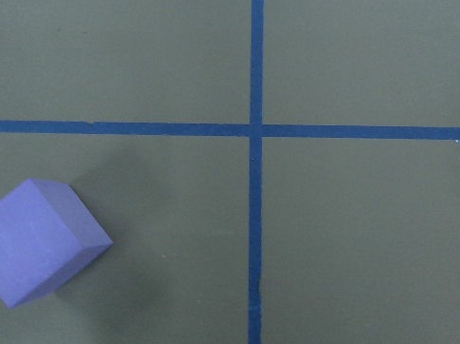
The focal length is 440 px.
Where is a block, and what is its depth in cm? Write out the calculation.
Pixel: (37, 236)
Edge pixels: (2, 198), (66, 281)
Size in the image = sqrt((66 - 2)**2 + (281 - 198)**2) = 105 px
True size ~ 7.2 cm
Depth = focal length * true size / size in the image = 440 * 7.2 / 105 = 30.2 cm
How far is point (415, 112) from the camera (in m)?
0.35
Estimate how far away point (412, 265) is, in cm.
33.6
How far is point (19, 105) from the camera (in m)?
0.36
